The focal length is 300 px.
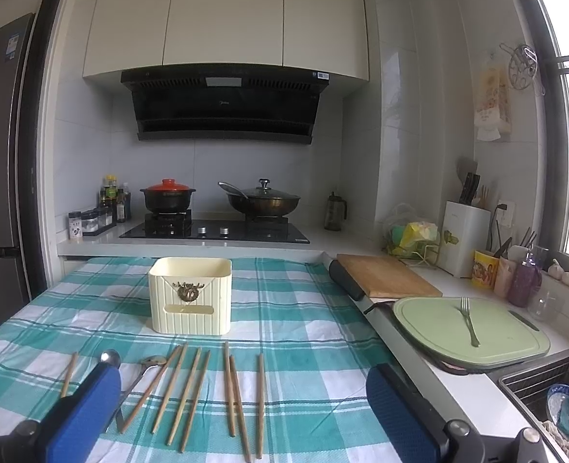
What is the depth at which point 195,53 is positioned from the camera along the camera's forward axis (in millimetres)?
1053

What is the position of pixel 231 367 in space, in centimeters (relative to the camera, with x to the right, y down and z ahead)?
(-8.6, 22.7, 45.9)

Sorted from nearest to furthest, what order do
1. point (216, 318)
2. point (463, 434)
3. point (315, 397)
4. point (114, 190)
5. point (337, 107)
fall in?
1. point (463, 434)
2. point (315, 397)
3. point (216, 318)
4. point (114, 190)
5. point (337, 107)

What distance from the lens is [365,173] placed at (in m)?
1.266

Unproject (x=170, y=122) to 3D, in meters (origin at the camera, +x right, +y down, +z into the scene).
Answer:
(-0.539, -0.558, 1.340)

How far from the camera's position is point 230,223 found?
144.7 centimetres

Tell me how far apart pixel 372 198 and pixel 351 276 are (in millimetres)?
517

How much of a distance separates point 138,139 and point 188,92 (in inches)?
14.44

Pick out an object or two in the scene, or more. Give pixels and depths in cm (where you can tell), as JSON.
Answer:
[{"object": "sink basket", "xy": [567, 401]}, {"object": "holder", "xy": [190, 294], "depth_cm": 52.7}, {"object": "chopsticks", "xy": [230, 396], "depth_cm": 38.3}, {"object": "fork", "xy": [466, 315], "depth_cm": 56.4}, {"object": "wooden cutting board", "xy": [385, 275], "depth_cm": 78.6}]

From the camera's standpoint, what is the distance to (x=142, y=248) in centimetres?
97.7

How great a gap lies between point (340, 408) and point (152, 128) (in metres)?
1.447

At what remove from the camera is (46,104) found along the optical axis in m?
0.755

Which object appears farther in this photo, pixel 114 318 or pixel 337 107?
pixel 337 107

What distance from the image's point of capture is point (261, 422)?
338 mm

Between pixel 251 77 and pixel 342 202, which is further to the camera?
pixel 342 202

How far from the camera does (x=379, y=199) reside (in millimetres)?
1158

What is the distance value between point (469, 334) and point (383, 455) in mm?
318

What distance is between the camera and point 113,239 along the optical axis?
1.021 meters
